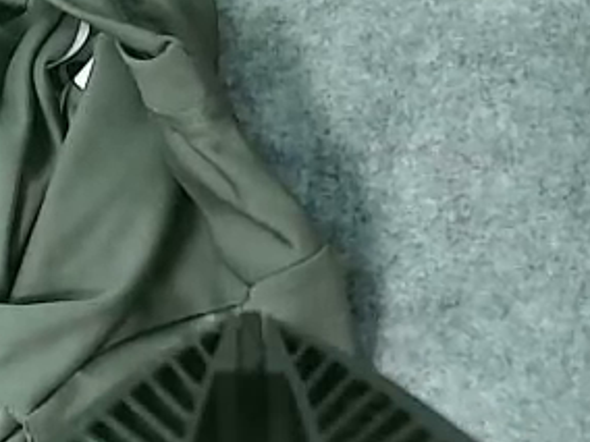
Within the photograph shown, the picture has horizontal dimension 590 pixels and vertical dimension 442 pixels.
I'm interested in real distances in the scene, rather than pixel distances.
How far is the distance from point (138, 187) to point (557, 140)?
0.13 meters

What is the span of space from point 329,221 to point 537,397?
0.279 ft

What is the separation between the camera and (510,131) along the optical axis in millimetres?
295

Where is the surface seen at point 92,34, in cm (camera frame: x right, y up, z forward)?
(-6.5, 6.0, 29.9)

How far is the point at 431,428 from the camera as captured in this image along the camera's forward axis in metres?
0.10

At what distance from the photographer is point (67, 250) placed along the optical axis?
296mm

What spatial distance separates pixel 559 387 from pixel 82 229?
15.5 cm

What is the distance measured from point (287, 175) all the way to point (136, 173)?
5.0cm

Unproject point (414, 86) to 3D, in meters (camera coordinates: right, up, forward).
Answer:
(0.039, 0.044, 0.303)

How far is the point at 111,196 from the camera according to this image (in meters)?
0.29

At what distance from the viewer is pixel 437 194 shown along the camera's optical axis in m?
0.30

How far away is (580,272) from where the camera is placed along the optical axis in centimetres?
28.8

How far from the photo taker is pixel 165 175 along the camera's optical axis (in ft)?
0.97

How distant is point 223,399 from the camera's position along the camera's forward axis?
115mm

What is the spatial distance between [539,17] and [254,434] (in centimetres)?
21.8

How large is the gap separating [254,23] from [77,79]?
62 millimetres

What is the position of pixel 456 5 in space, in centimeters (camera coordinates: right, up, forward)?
(5.2, 7.0, 30.1)

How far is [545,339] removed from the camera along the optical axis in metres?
0.29
